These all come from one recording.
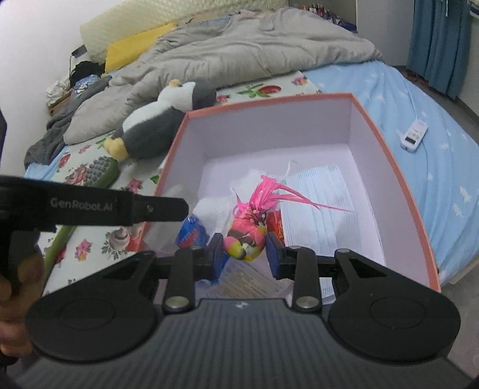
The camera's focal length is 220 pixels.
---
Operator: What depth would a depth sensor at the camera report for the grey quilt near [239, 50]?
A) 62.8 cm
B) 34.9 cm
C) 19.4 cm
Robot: A)
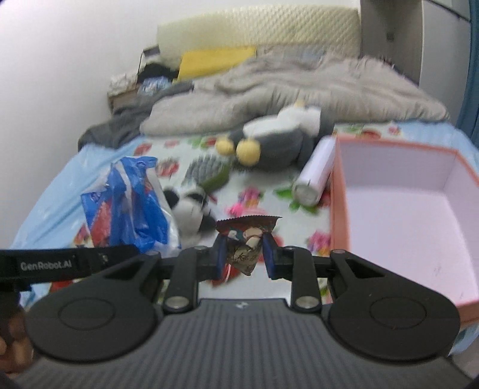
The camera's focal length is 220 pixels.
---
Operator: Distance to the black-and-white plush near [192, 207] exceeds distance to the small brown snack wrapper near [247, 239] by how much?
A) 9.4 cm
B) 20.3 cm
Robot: B)
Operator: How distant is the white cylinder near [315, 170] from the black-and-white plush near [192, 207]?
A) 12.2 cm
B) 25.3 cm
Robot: B)
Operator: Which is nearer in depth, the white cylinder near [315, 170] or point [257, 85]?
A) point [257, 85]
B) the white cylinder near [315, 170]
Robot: B)
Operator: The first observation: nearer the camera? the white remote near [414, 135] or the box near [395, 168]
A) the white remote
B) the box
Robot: B)
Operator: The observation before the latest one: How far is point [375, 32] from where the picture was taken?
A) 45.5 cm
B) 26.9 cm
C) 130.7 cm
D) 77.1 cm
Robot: C)
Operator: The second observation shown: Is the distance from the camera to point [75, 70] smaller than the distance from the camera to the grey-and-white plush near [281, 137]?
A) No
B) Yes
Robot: A)
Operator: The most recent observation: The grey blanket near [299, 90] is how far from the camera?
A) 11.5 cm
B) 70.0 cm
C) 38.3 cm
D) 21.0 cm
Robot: B)
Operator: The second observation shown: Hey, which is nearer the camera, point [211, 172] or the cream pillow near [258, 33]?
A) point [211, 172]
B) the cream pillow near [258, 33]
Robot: A)
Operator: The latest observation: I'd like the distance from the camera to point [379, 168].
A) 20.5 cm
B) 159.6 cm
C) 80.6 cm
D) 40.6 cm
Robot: D)
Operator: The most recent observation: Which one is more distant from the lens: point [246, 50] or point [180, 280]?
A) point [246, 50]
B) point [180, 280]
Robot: A)
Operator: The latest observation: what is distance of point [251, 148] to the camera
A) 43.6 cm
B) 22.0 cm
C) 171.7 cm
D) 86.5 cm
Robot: A)
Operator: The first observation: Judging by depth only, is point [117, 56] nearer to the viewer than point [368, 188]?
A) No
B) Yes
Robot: A)
